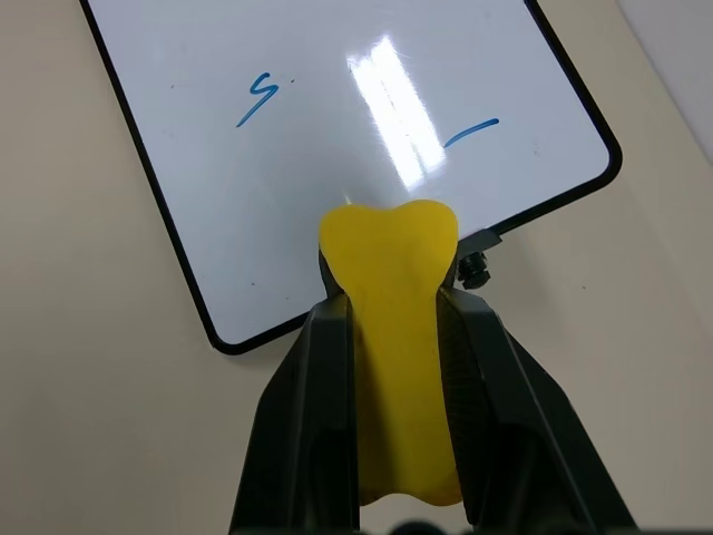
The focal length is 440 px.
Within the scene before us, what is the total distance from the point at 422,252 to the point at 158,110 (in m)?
0.149

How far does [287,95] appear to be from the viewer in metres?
0.179

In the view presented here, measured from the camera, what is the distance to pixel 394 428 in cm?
8.4

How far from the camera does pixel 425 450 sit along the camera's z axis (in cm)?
8.2

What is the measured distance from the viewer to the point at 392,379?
86mm

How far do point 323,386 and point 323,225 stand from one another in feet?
0.169

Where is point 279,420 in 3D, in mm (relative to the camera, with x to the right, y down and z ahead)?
(-10, 22, 64)

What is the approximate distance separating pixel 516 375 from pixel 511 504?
0.019 meters

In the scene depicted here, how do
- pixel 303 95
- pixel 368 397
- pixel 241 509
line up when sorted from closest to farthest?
1. pixel 241 509
2. pixel 368 397
3. pixel 303 95

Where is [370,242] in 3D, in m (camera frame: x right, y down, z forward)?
(0.005, -0.006, 0.102)

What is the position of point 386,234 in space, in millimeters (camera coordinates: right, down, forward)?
(8, -8, 104)

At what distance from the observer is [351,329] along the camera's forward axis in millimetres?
81

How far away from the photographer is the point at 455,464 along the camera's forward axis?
0.259 ft

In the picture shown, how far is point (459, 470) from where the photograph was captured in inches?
2.99

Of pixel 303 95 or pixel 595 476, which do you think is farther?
pixel 303 95

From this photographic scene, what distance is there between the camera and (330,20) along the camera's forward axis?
177 mm

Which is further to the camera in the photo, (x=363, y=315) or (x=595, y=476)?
(x=363, y=315)

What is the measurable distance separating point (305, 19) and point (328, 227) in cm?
11.8

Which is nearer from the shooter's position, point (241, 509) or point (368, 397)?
point (241, 509)

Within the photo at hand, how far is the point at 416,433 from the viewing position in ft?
0.271

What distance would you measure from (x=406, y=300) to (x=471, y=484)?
1.46 inches

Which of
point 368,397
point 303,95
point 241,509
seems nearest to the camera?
point 241,509

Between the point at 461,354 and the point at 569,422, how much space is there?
19 mm
